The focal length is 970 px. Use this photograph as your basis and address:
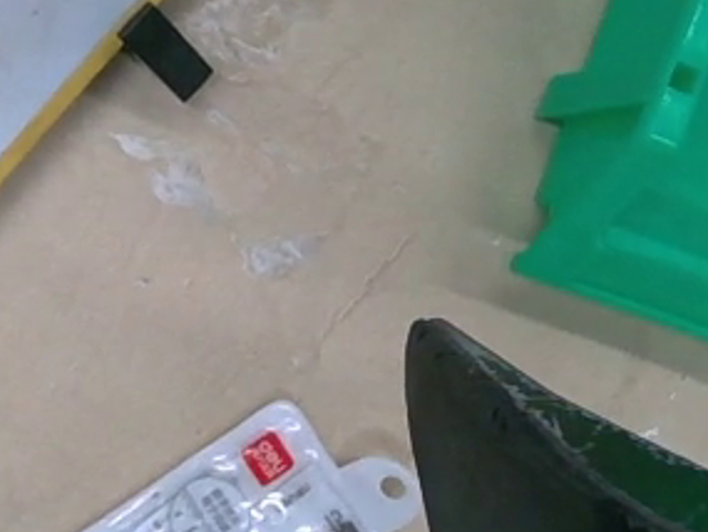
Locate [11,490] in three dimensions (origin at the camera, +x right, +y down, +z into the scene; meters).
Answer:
(-0.106, 0.070, 0.293)

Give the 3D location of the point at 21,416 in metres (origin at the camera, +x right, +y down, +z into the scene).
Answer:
(-0.103, 0.047, 0.291)

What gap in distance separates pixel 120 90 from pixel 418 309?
0.384 feet

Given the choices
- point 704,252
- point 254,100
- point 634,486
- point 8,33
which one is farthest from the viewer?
point 704,252

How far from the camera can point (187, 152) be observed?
29.7 cm

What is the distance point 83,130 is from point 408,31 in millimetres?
108

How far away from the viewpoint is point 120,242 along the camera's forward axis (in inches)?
11.58

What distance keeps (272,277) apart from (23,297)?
7.7 cm

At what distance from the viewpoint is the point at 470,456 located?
0.118 metres

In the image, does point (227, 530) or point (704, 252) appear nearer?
point (227, 530)

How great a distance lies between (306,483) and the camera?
1.009 feet

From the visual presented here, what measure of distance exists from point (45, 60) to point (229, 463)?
134 mm

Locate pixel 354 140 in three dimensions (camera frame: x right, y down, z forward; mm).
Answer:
(-1, -40, 308)

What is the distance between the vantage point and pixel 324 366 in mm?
311

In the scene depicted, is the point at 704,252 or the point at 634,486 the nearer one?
the point at 634,486

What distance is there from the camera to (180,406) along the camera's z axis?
30.2cm

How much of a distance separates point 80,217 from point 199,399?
6.8cm

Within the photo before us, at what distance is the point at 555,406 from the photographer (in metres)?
0.112

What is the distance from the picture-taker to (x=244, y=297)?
30.4 cm

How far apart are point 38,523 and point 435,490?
200 millimetres

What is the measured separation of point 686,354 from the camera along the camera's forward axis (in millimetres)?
338

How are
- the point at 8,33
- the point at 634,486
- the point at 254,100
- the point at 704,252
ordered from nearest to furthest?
the point at 634,486, the point at 8,33, the point at 254,100, the point at 704,252

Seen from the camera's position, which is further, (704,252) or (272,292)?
(704,252)
